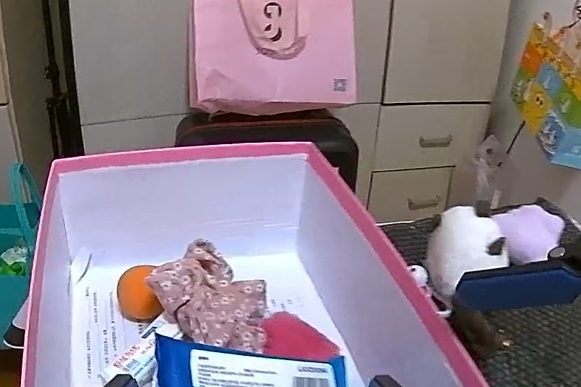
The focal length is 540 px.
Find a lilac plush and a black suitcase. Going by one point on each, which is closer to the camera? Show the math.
Lilac plush: at (532, 232), depth ~ 46.6 cm
Black suitcase: at (315, 127), depth ~ 105.2 cm
Comparison: 46.6 < 105.2
Answer: lilac plush
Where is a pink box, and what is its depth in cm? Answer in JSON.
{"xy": [275, 205], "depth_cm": 45.0}
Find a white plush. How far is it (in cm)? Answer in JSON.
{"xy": [464, 238], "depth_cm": 41.6}
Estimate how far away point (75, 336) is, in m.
0.388
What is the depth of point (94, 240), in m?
0.433
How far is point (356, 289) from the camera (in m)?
0.360
